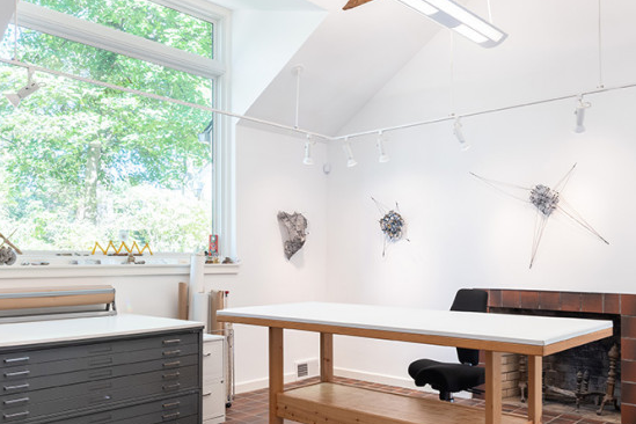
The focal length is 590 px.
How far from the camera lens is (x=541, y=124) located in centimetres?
491

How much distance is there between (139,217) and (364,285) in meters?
2.32

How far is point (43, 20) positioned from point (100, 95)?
2.09 feet

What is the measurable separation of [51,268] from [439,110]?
142 inches

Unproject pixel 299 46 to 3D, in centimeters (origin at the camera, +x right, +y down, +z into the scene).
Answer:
(-15, -139, 512)

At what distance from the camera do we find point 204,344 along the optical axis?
4.19 m

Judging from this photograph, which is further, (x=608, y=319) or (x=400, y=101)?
(x=400, y=101)

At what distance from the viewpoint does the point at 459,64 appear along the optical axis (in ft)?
18.0

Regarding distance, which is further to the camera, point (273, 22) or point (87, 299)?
point (273, 22)

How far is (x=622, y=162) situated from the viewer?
14.6 ft

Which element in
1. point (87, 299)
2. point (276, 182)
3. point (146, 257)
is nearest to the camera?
point (87, 299)

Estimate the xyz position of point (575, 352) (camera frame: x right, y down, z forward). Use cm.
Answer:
(226, 124, 500)

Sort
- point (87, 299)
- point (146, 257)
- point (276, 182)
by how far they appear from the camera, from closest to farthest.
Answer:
1. point (87, 299)
2. point (146, 257)
3. point (276, 182)

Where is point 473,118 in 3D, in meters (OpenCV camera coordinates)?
(1.40, -0.83, 5.33)

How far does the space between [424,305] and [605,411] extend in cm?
178

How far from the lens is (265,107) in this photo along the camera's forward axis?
5.60 metres

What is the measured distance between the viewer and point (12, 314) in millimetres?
3757

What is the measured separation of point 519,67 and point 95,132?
3.55 m

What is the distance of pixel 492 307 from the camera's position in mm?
5094

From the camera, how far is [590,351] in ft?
16.2

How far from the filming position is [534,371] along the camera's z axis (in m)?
2.93

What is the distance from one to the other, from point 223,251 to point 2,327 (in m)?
2.33
